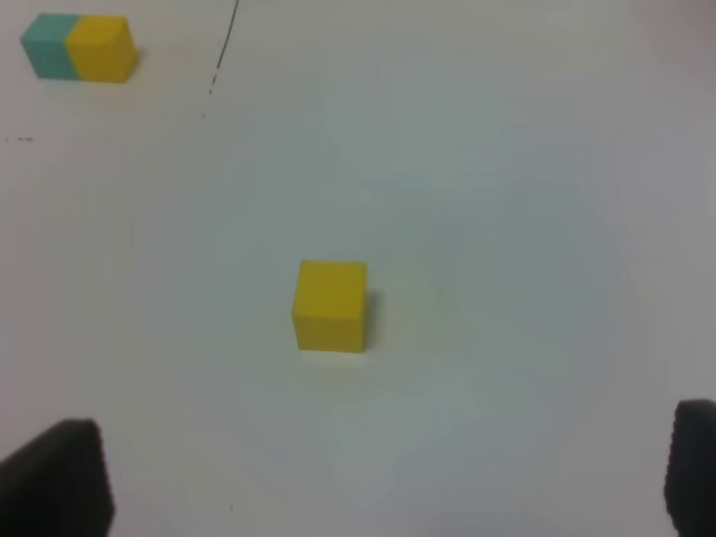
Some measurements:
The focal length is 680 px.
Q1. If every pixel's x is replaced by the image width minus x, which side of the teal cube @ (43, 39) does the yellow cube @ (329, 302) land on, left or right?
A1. left

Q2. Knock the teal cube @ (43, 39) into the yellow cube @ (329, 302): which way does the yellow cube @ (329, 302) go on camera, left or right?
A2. right

